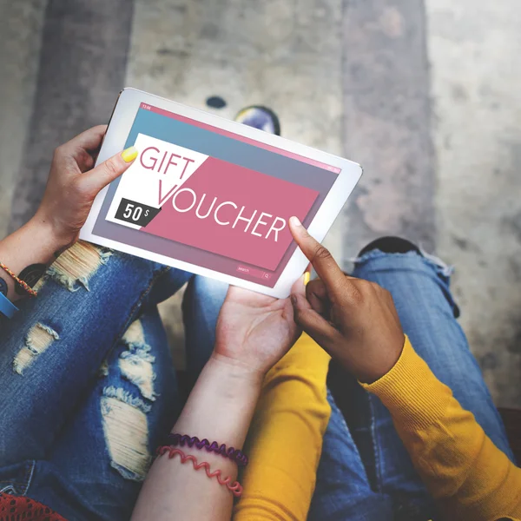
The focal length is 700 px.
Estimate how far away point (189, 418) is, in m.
0.565
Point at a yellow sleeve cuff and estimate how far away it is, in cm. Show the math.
Location: (412, 391)
Endpoints: (394, 365), (433, 421)
Size in the image = √((433 - 394)² + (421 - 365)²) = 68 px
Physical size ≈ 5.4 cm
Distance from the camera = focal length · physical size / size in the image = 700 · 5.4 / 68 = 55.6 cm
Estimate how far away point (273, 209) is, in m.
0.595
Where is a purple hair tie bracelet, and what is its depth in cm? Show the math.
Location: (207, 446)
Endpoints: (168, 436), (247, 458)
Size in the image = √((247 - 168)² + (458 - 436)²) = 82 px
Physical size ≈ 6.5 cm
Distance from the camera = focal length · physical size / size in the image = 700 · 6.5 / 82 = 55.5 cm
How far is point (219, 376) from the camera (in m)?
0.583
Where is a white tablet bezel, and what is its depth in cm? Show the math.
Location: (314, 228)
Endpoints: (101, 150), (333, 220)
Size in the image = √((333 - 101)² + (220 - 150)²) = 242 px
Physical size ≈ 19.9 cm
Distance from the camera = focal length · physical size / size in the image = 700 · 19.9 / 242 = 57.6 cm
